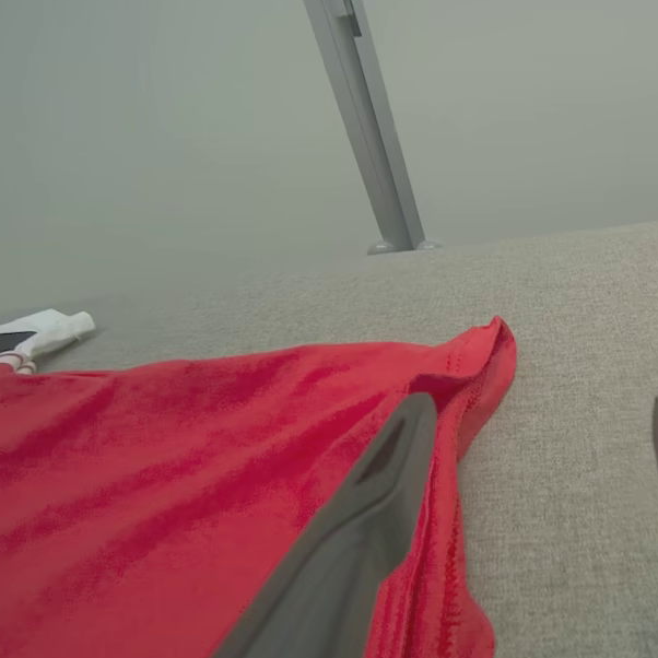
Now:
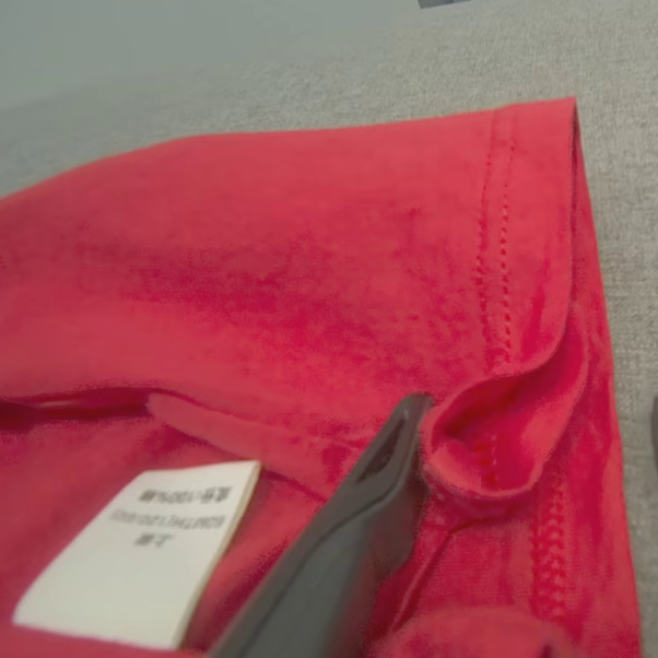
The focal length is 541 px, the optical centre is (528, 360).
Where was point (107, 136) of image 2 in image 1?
[119, 359]
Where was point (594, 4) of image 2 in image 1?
[502, 272]
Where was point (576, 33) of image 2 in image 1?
[487, 297]
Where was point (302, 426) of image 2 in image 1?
hidden
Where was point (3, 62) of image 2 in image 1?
out of view
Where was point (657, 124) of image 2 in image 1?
[532, 375]
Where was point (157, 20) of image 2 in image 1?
[146, 230]
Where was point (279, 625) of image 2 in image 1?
on the gripper
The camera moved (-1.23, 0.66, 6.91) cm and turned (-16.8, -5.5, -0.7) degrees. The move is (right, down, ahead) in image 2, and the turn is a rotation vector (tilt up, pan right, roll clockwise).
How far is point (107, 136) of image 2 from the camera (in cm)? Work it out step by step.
Same point in image 1: (119, 359)
Lens distortion: too large to triangulate
Depth by eye ~ 22.5 cm
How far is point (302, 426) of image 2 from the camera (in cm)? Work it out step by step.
Same point in image 1: hidden, so can't triangulate
Depth by eye ~ 9.9 cm
